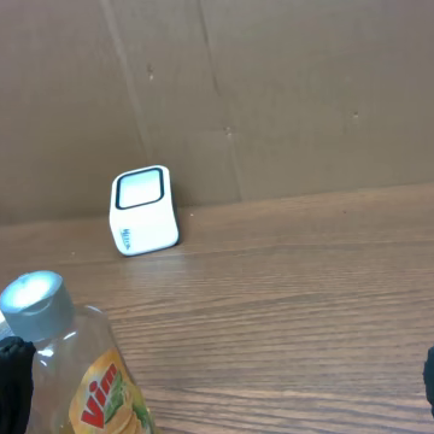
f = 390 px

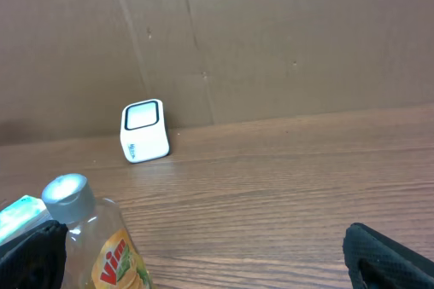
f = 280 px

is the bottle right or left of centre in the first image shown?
left

